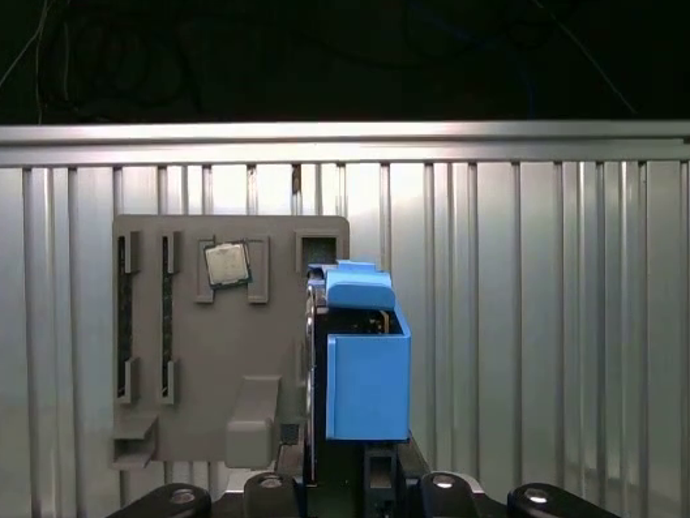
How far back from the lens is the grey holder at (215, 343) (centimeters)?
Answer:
45
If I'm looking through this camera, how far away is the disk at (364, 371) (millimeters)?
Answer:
119
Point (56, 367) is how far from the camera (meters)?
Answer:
0.45
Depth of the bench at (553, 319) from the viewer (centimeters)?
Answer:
48
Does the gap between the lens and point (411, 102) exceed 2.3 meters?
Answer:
No.
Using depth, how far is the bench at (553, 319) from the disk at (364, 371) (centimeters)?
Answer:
41
